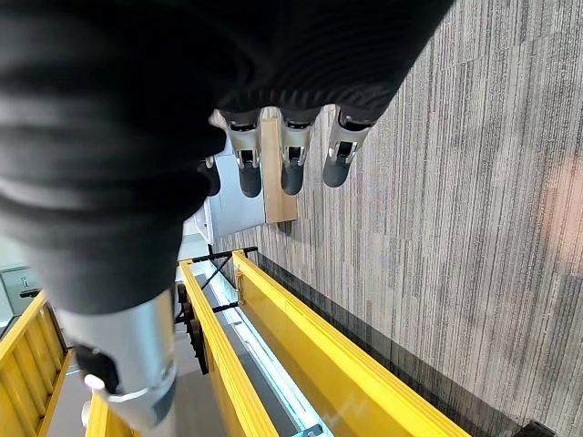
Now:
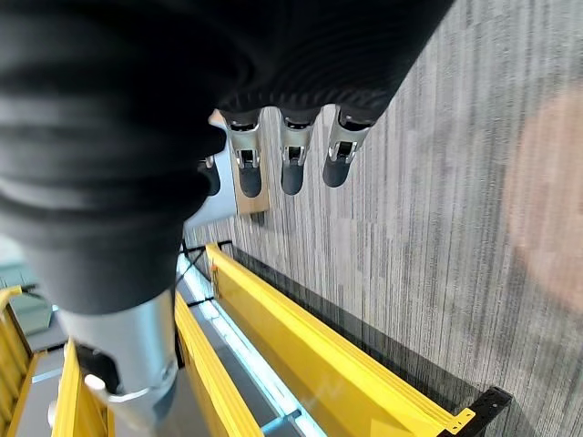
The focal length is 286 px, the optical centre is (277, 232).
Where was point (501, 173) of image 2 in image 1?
[552, 197]
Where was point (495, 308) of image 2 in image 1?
[539, 338]
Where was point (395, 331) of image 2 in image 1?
[427, 354]
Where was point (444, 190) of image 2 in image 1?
[487, 211]
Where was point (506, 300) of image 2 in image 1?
[553, 331]
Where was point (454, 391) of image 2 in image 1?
[489, 422]
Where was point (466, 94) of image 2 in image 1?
[516, 113]
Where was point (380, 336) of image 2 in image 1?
[410, 357]
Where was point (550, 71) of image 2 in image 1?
out of view
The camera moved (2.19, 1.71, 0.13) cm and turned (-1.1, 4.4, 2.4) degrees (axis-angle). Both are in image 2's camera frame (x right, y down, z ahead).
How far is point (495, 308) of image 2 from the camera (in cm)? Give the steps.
Match in image 1: (539, 338)
Lens distortion: small
Without the rotation = (539, 338) rotated by (1.1, -4.4, -2.4) degrees = (503, 315)
Shift in x = 503 - 495 = 8 px, too small to triangulate
Depth by eye: about 54.3 cm
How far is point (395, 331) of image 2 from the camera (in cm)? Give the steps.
Match in image 1: (427, 354)
Lens distortion: small
Without the rotation = (427, 354) rotated by (1.1, -4.4, -2.4) degrees = (404, 338)
Shift in x = 404 - 395 = 9 px, too small to triangulate
Depth by eye: about 76.1 cm
